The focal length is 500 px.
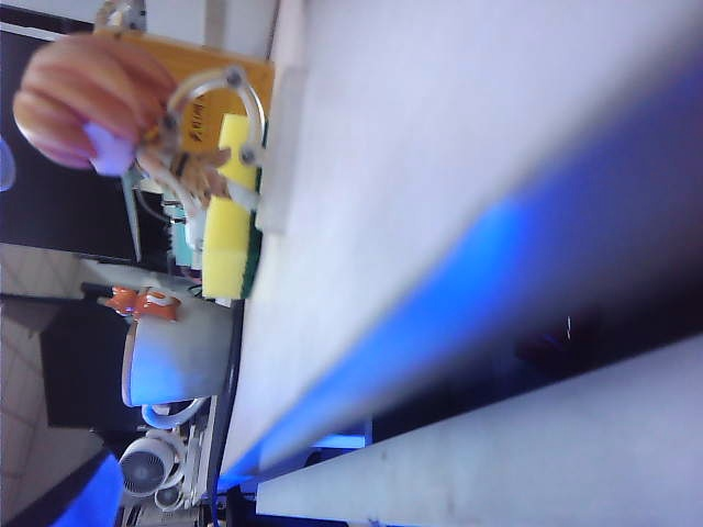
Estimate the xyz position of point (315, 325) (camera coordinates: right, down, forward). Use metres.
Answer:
(-0.009, 0.013, 0.105)

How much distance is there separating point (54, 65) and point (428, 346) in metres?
0.163

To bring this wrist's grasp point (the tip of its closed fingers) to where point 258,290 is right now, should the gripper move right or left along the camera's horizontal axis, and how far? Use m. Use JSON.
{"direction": "left", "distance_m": 0.043}

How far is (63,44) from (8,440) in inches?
238.14

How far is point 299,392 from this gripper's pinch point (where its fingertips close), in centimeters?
2.0

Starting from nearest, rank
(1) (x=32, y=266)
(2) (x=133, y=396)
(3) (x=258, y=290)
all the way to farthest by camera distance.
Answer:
(3) (x=258, y=290), (2) (x=133, y=396), (1) (x=32, y=266)

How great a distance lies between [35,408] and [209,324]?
20.426ft

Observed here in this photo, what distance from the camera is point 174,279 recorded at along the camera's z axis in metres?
1.481

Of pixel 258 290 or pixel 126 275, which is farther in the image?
pixel 126 275

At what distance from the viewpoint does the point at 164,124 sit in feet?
0.608

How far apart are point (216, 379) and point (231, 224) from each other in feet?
0.633

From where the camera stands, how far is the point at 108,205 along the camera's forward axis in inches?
32.58

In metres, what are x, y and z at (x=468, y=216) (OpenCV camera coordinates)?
(0.010, -0.004, 0.044)

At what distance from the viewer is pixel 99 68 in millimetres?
161

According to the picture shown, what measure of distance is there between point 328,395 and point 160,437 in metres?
2.291

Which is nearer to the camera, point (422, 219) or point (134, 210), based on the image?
point (422, 219)

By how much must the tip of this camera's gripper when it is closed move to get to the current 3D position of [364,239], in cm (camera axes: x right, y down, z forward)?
(1.0, -4.1, -1.9)

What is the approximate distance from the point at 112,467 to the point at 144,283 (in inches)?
71.08

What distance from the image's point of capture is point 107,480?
0.089m

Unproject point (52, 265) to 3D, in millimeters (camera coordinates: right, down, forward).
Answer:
(-3548, 38, 5831)

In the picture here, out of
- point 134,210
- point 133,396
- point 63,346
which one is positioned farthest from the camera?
point 63,346

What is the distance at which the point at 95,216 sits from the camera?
0.852m

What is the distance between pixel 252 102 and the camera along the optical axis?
188 millimetres

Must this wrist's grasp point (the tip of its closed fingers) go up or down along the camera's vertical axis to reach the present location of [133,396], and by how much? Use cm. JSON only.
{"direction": "down", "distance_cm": 7.4}

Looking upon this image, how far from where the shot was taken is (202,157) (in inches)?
7.59

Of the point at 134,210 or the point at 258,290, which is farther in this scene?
the point at 134,210

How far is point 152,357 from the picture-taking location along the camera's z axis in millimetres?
400
